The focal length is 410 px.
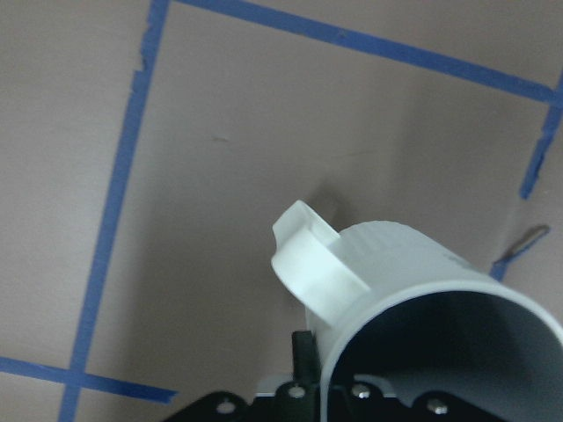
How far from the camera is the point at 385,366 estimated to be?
8.02 inches

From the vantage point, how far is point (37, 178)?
0.773 feet

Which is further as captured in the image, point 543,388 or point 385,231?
point 385,231

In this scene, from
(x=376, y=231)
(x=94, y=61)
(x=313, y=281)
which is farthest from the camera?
(x=94, y=61)

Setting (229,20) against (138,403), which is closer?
(229,20)

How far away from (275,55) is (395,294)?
0.533 feet

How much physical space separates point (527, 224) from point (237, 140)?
189 mm

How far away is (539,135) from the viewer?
0.814 ft

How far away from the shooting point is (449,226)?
25.4cm

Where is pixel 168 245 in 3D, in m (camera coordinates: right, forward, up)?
(-0.070, 0.246, -0.020)

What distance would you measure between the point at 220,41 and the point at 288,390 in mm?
190

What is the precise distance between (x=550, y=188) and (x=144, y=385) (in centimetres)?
28.4

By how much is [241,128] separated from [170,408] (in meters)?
0.184

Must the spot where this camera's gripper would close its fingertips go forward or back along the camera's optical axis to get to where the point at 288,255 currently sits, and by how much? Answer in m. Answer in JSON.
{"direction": "back", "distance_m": 0.024}

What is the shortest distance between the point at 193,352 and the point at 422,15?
24.5cm

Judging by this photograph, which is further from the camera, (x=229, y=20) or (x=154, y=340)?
(x=154, y=340)

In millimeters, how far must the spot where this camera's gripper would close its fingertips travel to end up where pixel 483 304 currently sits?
74

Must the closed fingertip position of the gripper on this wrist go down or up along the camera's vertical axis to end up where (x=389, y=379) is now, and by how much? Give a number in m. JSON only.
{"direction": "down", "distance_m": 0.022}

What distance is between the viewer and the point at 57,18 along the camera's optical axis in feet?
0.730

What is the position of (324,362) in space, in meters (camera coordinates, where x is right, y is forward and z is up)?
(0.012, 0.125, -0.046)

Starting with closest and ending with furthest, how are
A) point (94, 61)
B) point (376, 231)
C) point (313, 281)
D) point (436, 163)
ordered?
point (313, 281) < point (376, 231) < point (94, 61) < point (436, 163)

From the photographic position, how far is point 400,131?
0.243 meters

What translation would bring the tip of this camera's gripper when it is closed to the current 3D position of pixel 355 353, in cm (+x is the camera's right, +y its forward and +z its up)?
(2.5, 5.5, -1.7)

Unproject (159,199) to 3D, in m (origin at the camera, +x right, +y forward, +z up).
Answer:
(-0.073, 0.241, 0.008)

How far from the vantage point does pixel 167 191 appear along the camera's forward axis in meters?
0.241

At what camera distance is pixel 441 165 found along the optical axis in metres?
0.248

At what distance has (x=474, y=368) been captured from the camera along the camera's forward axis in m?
0.168
